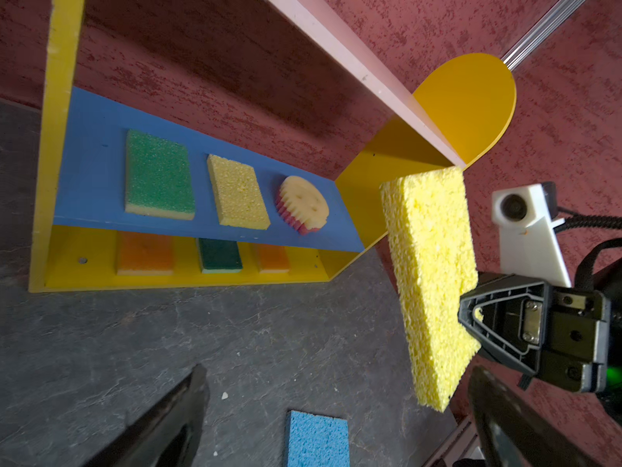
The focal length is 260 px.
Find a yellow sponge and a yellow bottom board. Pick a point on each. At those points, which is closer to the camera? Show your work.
Yellow sponge: at (425, 208), depth ≈ 14.2 cm
Yellow bottom board: at (81, 268), depth ≈ 34.7 cm
Comparison: 14.2 < 34.7
Closer to the camera: yellow sponge
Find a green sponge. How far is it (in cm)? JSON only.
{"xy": [158, 172], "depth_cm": 32.6}
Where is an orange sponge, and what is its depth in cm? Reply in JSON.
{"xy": [145, 250], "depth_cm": 39.4}
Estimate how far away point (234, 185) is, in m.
0.409
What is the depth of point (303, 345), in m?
0.522
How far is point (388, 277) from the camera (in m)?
0.894
